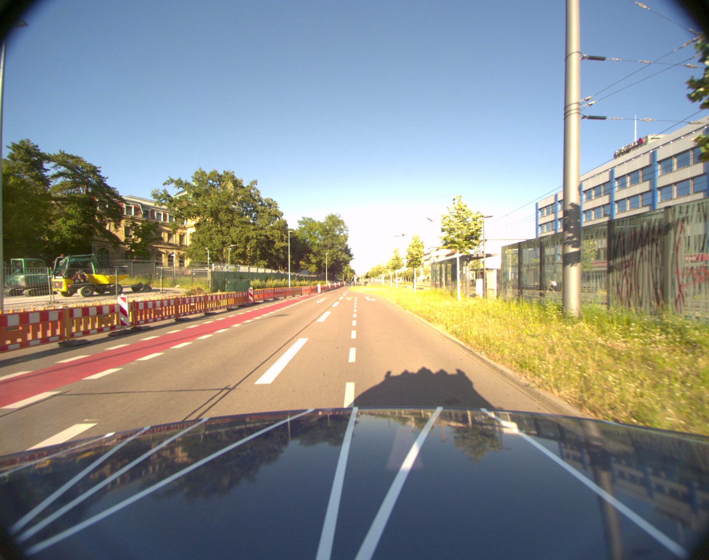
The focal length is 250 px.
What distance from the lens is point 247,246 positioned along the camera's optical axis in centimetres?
4947

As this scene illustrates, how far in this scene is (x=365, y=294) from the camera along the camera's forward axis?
29427mm

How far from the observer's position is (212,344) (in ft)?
23.6

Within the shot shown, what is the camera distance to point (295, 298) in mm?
25370

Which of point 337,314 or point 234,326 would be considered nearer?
point 234,326

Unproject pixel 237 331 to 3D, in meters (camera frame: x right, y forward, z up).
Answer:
(-4.31, 9.09, -1.76)

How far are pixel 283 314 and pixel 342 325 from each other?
17.2 ft

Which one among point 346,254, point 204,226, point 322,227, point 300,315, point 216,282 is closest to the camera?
point 300,315

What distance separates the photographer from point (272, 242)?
59.2 metres

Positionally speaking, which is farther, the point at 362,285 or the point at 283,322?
the point at 362,285

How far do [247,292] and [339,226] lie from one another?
205ft

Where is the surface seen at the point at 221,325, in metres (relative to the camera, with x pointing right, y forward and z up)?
(-5.60, 10.34, -1.78)

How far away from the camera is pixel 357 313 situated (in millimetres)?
12730

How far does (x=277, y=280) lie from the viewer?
3276cm

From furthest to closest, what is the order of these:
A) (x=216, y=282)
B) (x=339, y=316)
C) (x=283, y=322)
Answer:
(x=216, y=282) → (x=339, y=316) → (x=283, y=322)

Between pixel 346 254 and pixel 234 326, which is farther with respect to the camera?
pixel 346 254

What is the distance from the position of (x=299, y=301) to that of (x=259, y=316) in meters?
9.13

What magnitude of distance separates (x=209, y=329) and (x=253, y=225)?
139ft

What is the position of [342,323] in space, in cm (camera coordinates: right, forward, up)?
(-55, 979, -161)

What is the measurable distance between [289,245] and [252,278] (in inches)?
918

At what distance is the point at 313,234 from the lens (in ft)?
238

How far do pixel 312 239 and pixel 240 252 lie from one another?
27309 millimetres

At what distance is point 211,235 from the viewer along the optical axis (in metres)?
42.2
